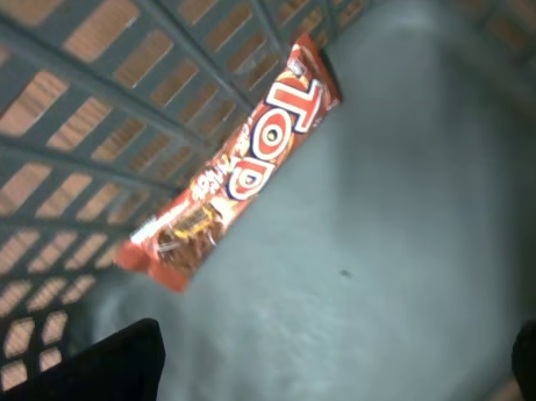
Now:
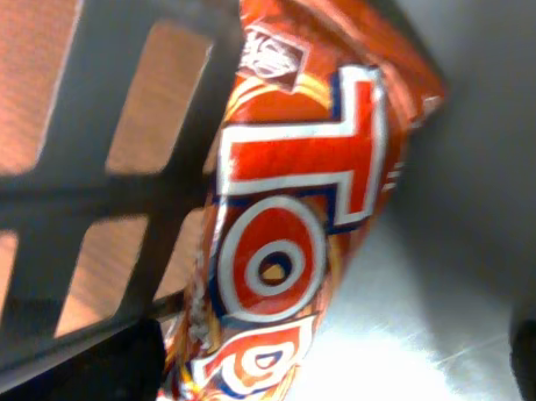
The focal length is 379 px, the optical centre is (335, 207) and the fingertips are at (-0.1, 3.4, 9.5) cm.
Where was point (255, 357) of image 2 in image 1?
[246, 175]
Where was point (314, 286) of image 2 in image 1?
[280, 150]
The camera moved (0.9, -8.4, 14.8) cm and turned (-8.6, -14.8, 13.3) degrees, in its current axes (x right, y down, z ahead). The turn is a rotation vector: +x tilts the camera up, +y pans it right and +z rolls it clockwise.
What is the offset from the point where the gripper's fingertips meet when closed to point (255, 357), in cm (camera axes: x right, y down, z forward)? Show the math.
In image 1: (246, 175)
Lens distortion: small
Without the rotation = (246, 175) rotated by (8.6, 14.8, -13.3) degrees = (333, 129)
Shift in y = 129 − 357 = -228 px
Pixels from centre = 129 − 207 = -78 px
Depth = (focal length × move down − pixels from centre × move ahead) ÷ shift = (379 × (-8.4) − (-78) × 14.8) ÷ (-228) = (-3183.6 − (-1154.4)) ÷ (-228) = -2029.2 ÷ (-228) = 8.9 cm
Right of the camera = (x − centre x) × depth ÷ focal length = (255 − 335) × 8.9 ÷ 379 = -1.9 cm
Down from the camera = (y − centre y) × depth ÷ focal length = (357 − 207) × 8.9 ÷ 379 = 3.5 cm
Offset = (right, down, depth) − fingertips = (-1.9, 3.5, 8.9) − (-0.1, 3.4, 9.5) = (-1.8, 0.1, -0.6) cm
Between the fingers? yes
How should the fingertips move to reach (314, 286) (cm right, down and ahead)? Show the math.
In image 1: (280, 150)
Lens distortion: small
Without the rotation = (280, 150) rotated by (8.6, 14.8, -13.3) degrees = (359, 94)
Shift in y = 94 − 286 = -192 px
Pixels from centre = 94 − 207 = -113 px
Depth = (focal length × move down − pixels from centre × move ahead) ÷ shift = (379 × (-8.4) − (-113) × 14.8) ÷ (-192) = (-3183.6 − (-1672.4)) ÷ (-192) = -1511.2 ÷ (-192) = 7.9 cm
Right of the camera = (x − centre x) × depth ÷ focal length = (314 − 335) × 7.9 ÷ 379 = -0.4 cm
Down from the camera = (y − centre y) × depth ÷ focal length = (286 − 207) × 7.9 ÷ 379 = 1.6 cm
Offset = (right, down, depth) − fingertips = (-0.4, 1.6, 7.9) − (-0.1, 3.4, 9.5) = (-0.3, -1.8, -1.6) cm
Between the fingers? no
